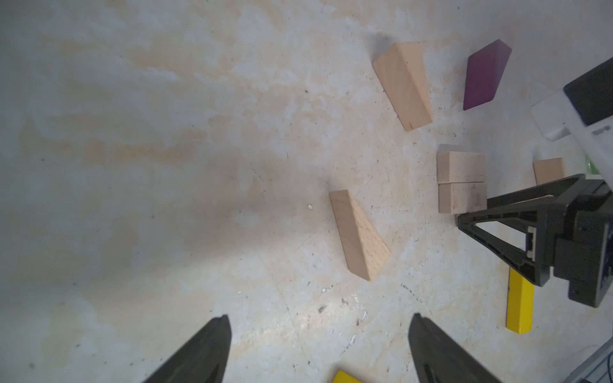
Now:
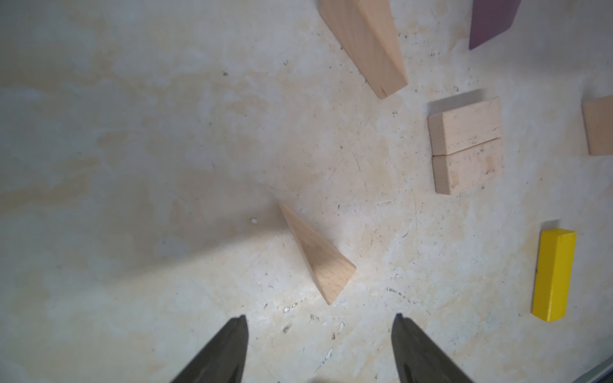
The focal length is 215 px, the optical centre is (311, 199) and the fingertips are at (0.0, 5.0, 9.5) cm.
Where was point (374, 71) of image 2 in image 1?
[407, 110]
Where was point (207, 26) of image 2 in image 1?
[300, 56]
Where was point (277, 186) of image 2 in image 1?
[330, 182]
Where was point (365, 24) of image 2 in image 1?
[408, 78]
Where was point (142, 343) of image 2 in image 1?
[203, 302]
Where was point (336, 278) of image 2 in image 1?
[378, 257]
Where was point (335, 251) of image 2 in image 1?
[378, 235]
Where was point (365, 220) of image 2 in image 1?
[389, 221]
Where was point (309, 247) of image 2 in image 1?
[362, 228]
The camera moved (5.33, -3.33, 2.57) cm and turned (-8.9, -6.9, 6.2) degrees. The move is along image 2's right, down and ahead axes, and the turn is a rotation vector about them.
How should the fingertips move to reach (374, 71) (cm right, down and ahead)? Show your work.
Same point in image 1: (407, 110)
Lens distortion: small
Without the rotation = (407, 110) rotated by (8.9, 6.9, -6.2) degrees = (436, 47)
Disparity in x = 436 − 374 = 62 px
Pixels from centre = 436 − 311 = 125 px
Depth = (focal length × move right − pixels from centre × move ahead) ÷ disparity = (215 × 5.33 − 125 × 2.57) ÷ 62 = (1145.95 − 321.25) ÷ 62 = 824.7 ÷ 62 = 13.3 cm
Right of the camera ≈ 3.9 cm
Down from the camera ≈ -7.4 cm
Offset = (right, down, depth) − fingertips = (3.9, -7.4, 13.3) − (0.0, 5.0, 9.5) = (3.9, -12.4, 3.8) cm
Is that point where the fingertips would close? no
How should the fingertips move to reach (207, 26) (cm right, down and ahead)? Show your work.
Same point in image 1: (300, 56)
Lens distortion: small
Without the rotation = (300, 56) rotated by (8.9, 6.9, -6.2) degrees = (307, 3)
Disparity in x = 307 − 207 = 100 px
Pixels from centre = 307 − 311 = -4 px
Depth = (focal length × move right − pixels from centre × move ahead) ÷ disparity = (215 × 5.33 − (-4) × 2.57) ÷ 100 = (1145.95 − (-10.28)) ÷ 100 = 1156.23 ÷ 100 = 11.6 cm
Right of the camera ≈ -5.6 cm
Down from the camera ≈ -8.8 cm
Offset = (right, down, depth) − fingertips = (-5.6, -8.8, 11.6) − (0.0, 5.0, 9.5) = (-5.6, -13.8, 2.1) cm
Is that point where the fingertips would close? no
